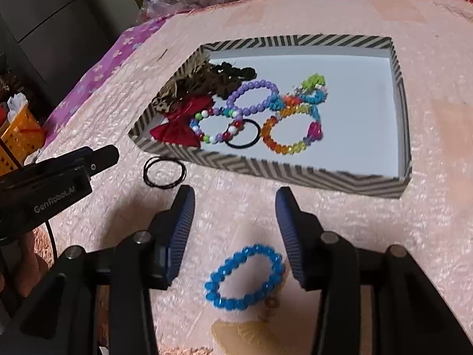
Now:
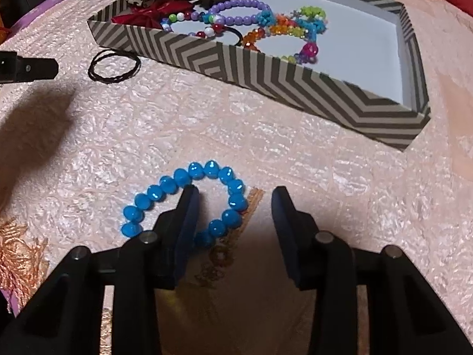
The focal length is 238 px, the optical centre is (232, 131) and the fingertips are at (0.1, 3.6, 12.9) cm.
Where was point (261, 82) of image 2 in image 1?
[280, 176]
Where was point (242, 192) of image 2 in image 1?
[280, 260]
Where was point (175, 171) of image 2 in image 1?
[233, 254]
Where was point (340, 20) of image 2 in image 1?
[337, 75]
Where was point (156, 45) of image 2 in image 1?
[194, 156]
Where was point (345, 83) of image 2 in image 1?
[338, 172]
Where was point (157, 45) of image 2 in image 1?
[195, 156]
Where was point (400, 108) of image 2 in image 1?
[384, 178]
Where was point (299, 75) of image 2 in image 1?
[305, 171]
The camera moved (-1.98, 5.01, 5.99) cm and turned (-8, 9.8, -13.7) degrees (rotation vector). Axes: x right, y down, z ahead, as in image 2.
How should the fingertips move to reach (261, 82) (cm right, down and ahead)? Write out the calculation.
Same point in image 1: (280, 176)
Lens distortion: small
With the camera's turn undone = (280, 176) rotated by (8, -9.8, 13.7) degrees = (231, 147)
Parallax in y = 147 - 82 = 65 px
Pixels from centre = 147 - 131 = 16 px
Depth = (focal length · move down - pixels from centre · move ahead) / parallax = (238 · 5.01 - 16 · 5.99) / 65 = (1192.38 - 95.84) / 65 = 1096.54 / 65 = 16.9 cm
Right of the camera = (x - centre x) · depth / focal length = (261 - 232) · 16.9 / 238 = 2.1 cm
Down from the camera = (y - centre y) · depth / focal length = (82 - 131) · 16.9 / 238 = -3.5 cm
Offset = (right, down, depth) - fingertips = (2.1, -3.5, 16.9) - (0.1, 3.6, 12.9) = (2.0, -7.1, 4.0) cm
Between the fingers? no
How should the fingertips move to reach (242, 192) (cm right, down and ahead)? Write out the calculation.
Same point in image 1: (280, 260)
Lens distortion: significant, but it mostly cancels in the depth
With the camera's turn undone = (280, 260) rotated by (8, -9.8, 13.7) degrees = (212, 221)
Parallax in x = 212 - 242 = -30 px
Pixels from centre = 212 - 232 = -20 px
Depth = (focal length · move right - pixels from centre · move ahead) / parallax = (238 · (-1.98) - (-20) · 5.99) / (-30) = (-471.24 - (-119.8)) / (-30) = -351.44 / (-30) = 11.7 cm
Right of the camera = (x - centre x) · depth / focal length = (242 - 232) · 11.7 / 238 = 0.5 cm
Down from the camera = (y - centre y) · depth / focal length = (192 - 131) · 11.7 / 238 = 3.0 cm
Offset = (right, down, depth) - fingertips = (0.5, 3.0, 11.7) - (0.1, 3.6, 12.9) = (0.4, -0.6, -1.2) cm
Between the fingers? yes
